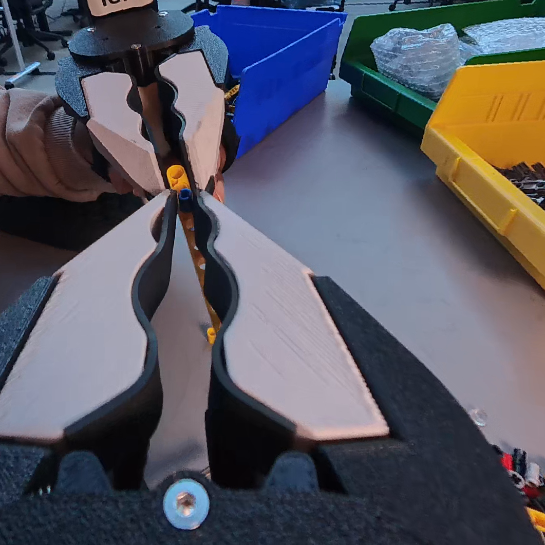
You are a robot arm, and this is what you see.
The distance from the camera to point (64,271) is 89 millimeters.
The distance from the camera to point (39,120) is 299 millimeters.
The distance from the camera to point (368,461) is 67 millimeters.
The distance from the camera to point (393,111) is 508 millimeters.
